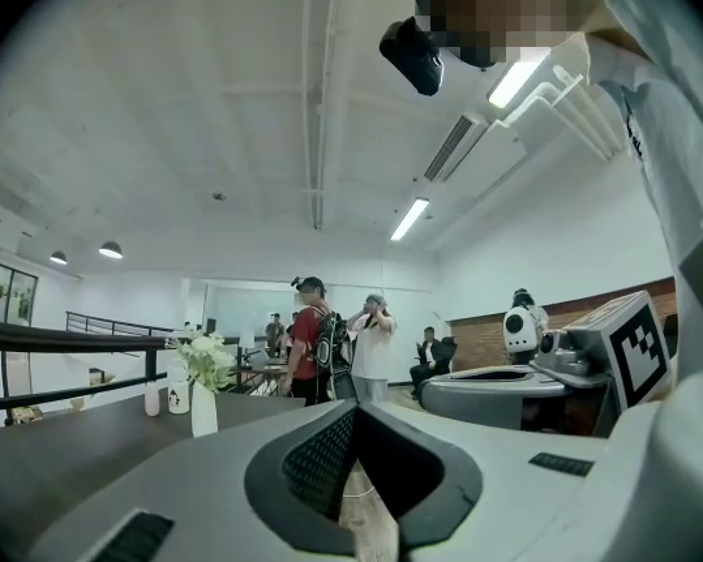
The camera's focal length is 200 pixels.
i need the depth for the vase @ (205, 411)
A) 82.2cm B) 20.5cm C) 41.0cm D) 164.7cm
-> C
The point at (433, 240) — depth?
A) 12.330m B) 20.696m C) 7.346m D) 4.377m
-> D
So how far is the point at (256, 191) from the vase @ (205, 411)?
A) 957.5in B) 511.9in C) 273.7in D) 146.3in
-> D
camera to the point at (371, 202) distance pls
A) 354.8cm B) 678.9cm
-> A
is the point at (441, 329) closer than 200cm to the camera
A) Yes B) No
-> B
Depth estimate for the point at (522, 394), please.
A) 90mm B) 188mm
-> A
